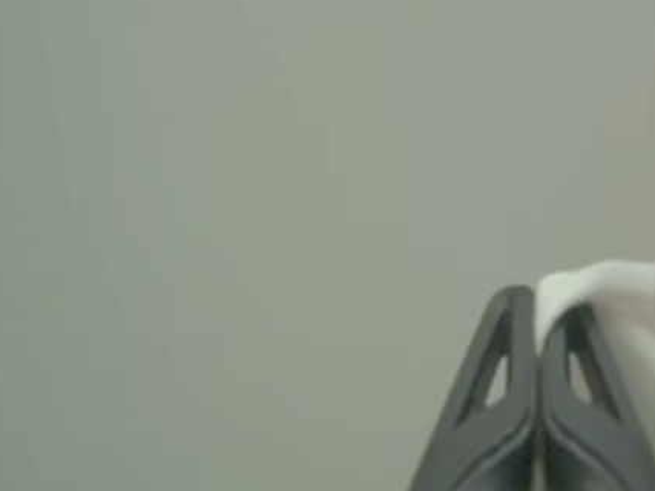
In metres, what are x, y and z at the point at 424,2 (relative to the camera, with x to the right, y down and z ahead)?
(0.046, -0.115, 0.352)

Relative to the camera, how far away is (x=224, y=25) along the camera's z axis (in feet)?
1.268

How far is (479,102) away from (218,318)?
0.488 ft

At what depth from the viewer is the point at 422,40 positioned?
347 mm

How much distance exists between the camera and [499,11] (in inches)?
13.36

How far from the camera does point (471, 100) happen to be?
0.334m

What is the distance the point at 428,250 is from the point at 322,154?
6.6cm

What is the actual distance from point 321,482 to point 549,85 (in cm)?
19.9

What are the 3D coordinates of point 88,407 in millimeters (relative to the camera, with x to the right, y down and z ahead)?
(-100, 70, 349)

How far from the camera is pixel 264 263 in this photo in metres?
0.338

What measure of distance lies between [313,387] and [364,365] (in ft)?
0.075

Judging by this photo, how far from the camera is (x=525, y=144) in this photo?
0.322 meters

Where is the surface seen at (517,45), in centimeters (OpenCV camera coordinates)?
(8.6, -9.2, 33.4)

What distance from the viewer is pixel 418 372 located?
0.310 m

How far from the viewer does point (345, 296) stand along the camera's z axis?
324mm

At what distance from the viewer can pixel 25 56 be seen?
41.8 centimetres
